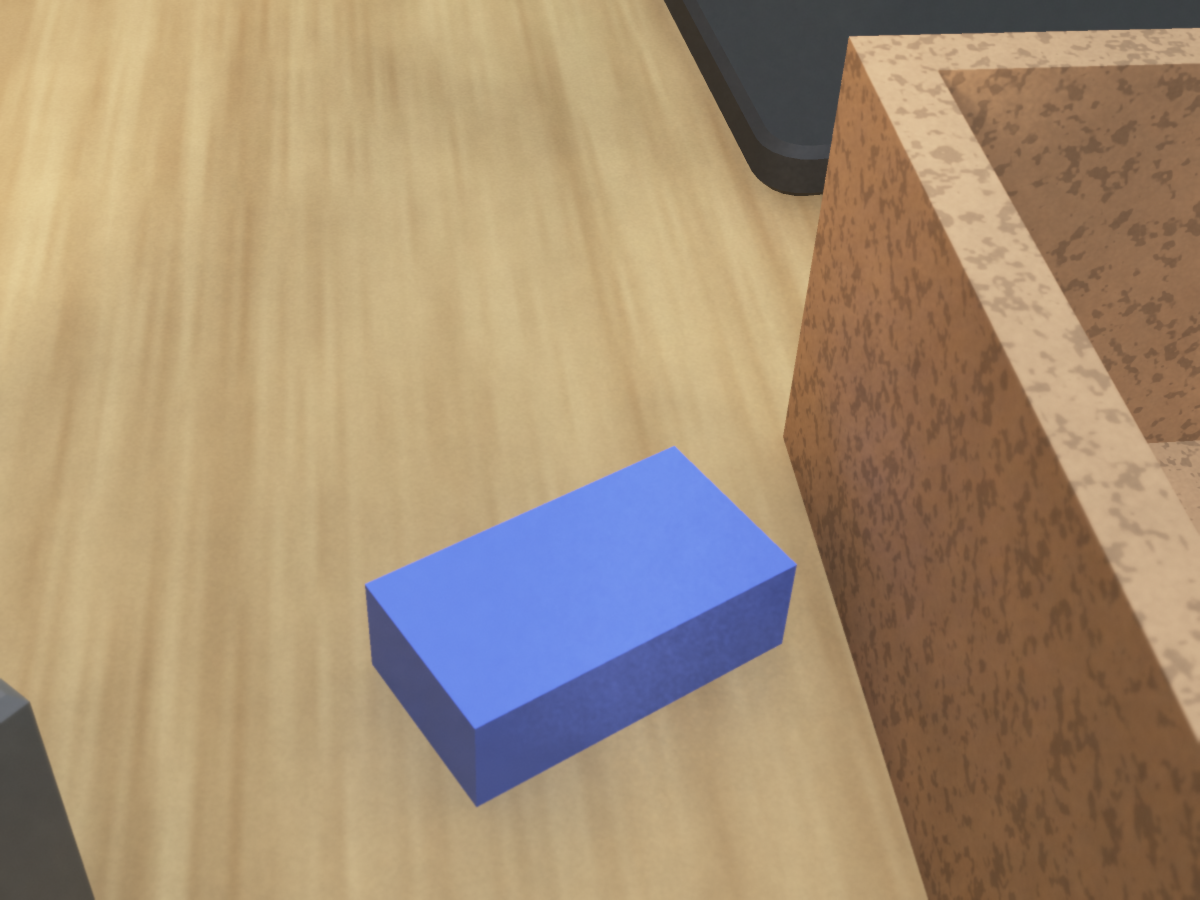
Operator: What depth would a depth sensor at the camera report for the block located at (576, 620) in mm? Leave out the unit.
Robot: 212
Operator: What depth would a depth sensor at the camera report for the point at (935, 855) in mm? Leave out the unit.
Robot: 199
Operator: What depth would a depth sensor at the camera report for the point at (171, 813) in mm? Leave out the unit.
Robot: 207
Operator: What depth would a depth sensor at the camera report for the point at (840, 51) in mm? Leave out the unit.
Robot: 342
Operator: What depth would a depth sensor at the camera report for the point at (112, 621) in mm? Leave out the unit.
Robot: 231
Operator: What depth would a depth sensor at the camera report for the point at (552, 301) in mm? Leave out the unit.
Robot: 292
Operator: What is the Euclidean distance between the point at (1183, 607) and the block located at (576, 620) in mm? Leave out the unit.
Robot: 91
